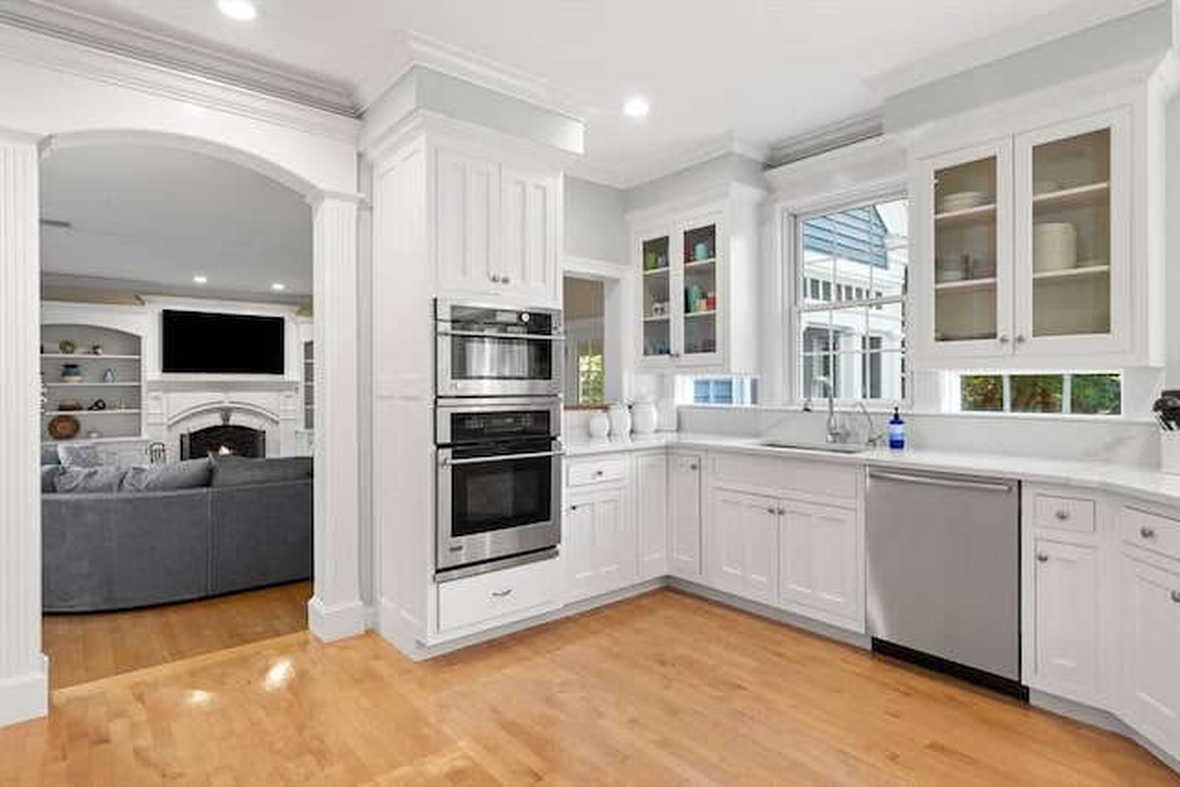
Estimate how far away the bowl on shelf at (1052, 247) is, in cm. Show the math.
Edges: (1054, 222), (1054, 272)
True size ≈ 21.3 cm
Size in the image = 272 − 222 = 50 px
Focal length ≈ 660 px
Distance = focal length × true size ÷ size in the image = 660 × 21.3 ÷ 50 = 281.2 cm
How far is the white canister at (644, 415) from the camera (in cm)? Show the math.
Edges: (644, 396), (644, 435)
True size ≈ 27.2 cm
Size in the image = 435 − 396 = 39 px
Distance = focal length × true size ÷ size in the image = 660 × 27.2 ÷ 39 = 460.3 cm
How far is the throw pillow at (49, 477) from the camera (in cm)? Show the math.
Edges: (50, 462), (50, 493)
True size ≈ 18.8 cm
Size in the image = 493 − 462 = 31 px
Distance = focal length × true size ÷ size in the image = 660 × 18.8 ÷ 31 = 400.3 cm
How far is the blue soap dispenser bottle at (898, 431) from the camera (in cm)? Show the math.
Edges: (897, 407), (896, 450)
True size ≈ 22.8 cm
Size in the image = √((897 − 896)² + (450 − 407)²) = 43 px
Distance = focal length × true size ÷ size in the image = 660 × 22.8 ÷ 43 = 350.0 cm
